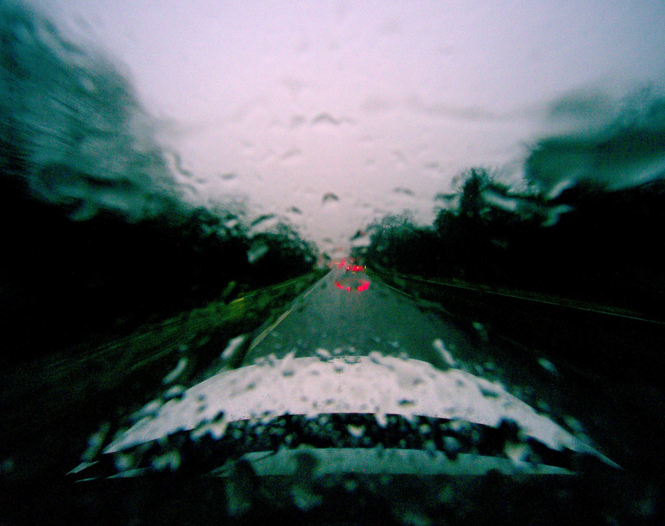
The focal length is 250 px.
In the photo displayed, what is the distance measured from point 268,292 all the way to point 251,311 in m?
5.94

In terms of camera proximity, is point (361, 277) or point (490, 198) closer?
point (490, 198)

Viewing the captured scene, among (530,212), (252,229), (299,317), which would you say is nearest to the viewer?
(299,317)

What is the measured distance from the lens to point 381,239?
2627 inches

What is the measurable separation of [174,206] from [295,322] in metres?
9.31

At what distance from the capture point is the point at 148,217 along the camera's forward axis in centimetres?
1379

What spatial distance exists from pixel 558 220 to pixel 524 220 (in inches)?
93.7

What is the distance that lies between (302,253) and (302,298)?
130 ft

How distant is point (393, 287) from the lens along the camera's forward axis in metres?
15.6

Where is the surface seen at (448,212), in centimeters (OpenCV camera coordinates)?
(1332, -584, 2987)

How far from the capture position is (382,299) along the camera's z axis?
10336 millimetres

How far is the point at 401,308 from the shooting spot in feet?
27.6

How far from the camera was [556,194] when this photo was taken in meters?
30.1

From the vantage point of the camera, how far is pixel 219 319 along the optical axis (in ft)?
20.9

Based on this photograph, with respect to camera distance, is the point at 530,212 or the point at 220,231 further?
the point at 220,231

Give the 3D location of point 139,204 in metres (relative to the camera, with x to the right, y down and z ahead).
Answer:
(-9.67, -2.75, 12.21)

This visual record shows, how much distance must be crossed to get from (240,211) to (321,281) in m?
9.32

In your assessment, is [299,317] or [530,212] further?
[530,212]

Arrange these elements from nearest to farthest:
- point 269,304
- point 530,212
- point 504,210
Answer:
point 269,304
point 530,212
point 504,210

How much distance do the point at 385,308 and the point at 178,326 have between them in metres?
6.12

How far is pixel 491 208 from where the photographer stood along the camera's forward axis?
18.1 metres

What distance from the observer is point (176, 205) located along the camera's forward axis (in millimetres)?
11565

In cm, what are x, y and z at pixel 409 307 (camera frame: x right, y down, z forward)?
(250, 156, 860)
